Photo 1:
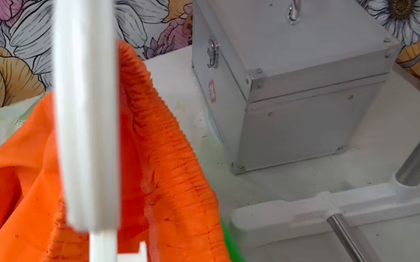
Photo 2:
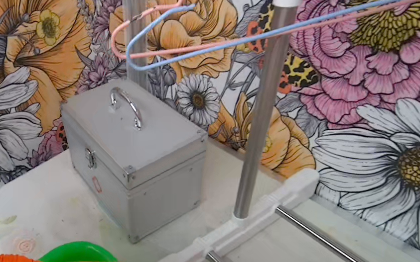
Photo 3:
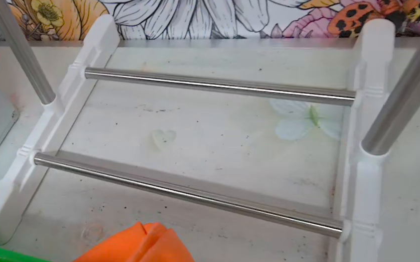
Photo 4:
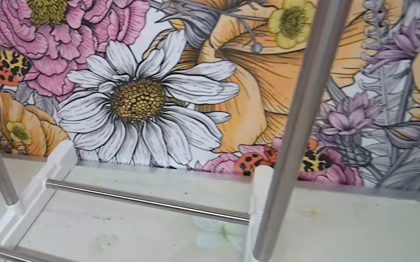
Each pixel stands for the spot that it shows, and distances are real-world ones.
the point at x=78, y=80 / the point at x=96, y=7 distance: 128 mm
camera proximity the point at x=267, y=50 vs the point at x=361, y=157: The point at x=267, y=50
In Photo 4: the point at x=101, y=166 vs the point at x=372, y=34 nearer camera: The point at x=372, y=34
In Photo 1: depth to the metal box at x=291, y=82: 433 mm
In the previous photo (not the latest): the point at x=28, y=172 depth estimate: 407 mm
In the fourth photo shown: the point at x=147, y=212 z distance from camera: 564 mm
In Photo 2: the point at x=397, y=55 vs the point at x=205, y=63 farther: The point at x=205, y=63
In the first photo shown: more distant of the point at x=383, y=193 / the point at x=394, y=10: The point at x=394, y=10
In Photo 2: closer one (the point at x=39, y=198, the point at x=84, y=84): The point at x=39, y=198
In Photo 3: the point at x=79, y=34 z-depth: 629 mm
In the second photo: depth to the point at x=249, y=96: 758 mm
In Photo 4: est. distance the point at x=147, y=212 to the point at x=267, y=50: 297 mm
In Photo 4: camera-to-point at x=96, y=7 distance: 534 mm
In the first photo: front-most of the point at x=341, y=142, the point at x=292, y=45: The point at x=292, y=45
